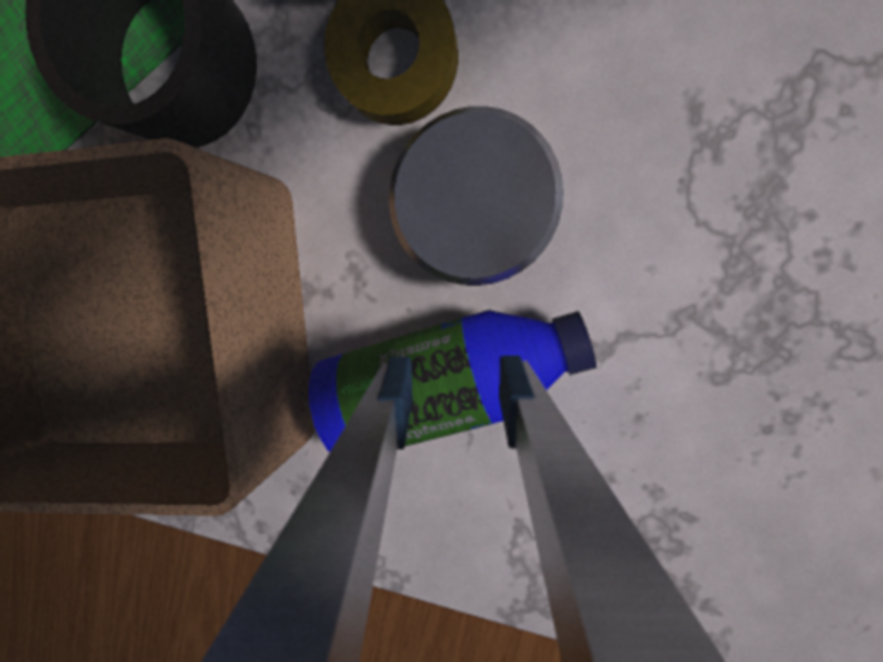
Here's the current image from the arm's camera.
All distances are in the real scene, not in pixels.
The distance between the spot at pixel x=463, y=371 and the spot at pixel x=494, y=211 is 3 in.
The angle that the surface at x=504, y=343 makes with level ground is 40 degrees.
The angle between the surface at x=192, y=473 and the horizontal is 90 degrees.
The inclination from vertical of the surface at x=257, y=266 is 0 degrees.
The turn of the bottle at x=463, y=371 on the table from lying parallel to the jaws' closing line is 17 degrees.
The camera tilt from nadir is 11 degrees.
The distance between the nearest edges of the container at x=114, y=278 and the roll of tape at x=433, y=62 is 2 in.
